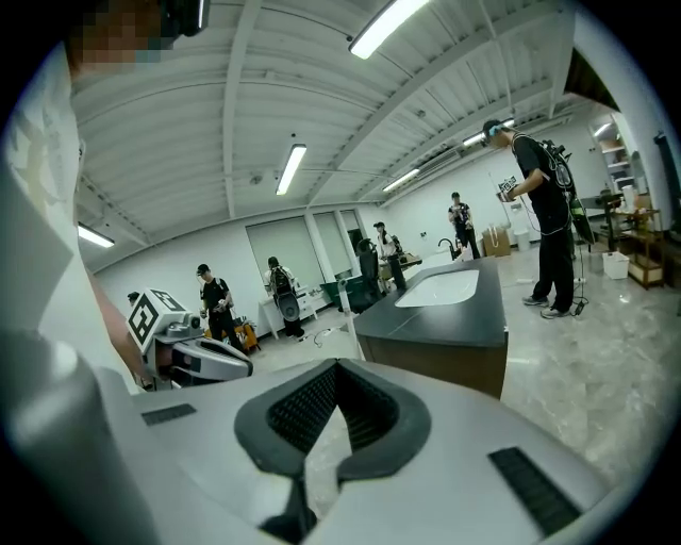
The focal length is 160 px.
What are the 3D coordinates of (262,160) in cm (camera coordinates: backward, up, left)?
(-198.2, 178.3, 118.3)

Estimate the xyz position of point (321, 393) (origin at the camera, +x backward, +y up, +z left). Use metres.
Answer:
(-0.081, -0.066, 0.011)

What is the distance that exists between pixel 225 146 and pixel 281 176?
3.254ft

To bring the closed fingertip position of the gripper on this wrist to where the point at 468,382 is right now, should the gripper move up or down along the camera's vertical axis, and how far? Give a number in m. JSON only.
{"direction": "down", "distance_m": 0.212}

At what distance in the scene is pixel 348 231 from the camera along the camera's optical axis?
184.06 inches

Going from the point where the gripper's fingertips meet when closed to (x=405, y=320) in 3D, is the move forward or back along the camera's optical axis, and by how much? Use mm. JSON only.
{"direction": "forward", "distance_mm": 337}

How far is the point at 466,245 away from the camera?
284.1 centimetres

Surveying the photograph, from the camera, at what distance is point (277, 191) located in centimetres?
251.8

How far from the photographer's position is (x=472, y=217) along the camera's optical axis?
341.6cm

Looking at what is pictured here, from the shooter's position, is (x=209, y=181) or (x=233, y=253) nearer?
(x=209, y=181)

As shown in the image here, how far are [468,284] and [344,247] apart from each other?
4.160 metres

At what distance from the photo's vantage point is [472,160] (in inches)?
112.77

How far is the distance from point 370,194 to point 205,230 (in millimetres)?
4545

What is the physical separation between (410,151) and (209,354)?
4.472 meters

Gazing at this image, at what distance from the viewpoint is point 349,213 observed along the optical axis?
479.3cm

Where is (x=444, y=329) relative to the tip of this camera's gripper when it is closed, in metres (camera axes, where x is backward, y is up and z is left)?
(-0.219, -0.066, -0.246)

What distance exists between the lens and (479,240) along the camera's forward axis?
300.7cm

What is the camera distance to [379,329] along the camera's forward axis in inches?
17.93

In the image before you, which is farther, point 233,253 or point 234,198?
point 233,253

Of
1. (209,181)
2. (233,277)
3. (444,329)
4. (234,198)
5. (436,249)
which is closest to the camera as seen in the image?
(444,329)

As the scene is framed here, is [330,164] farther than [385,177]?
No

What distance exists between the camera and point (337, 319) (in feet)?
9.573

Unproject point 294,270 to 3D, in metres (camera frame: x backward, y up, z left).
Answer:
(-3.741, 0.163, 1.099)

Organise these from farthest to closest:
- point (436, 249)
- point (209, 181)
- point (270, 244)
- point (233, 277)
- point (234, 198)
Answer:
1. point (436, 249)
2. point (270, 244)
3. point (233, 277)
4. point (234, 198)
5. point (209, 181)

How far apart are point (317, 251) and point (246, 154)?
2.668m

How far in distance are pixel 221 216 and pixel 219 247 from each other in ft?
2.118

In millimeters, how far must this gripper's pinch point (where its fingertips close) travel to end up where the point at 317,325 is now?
3024
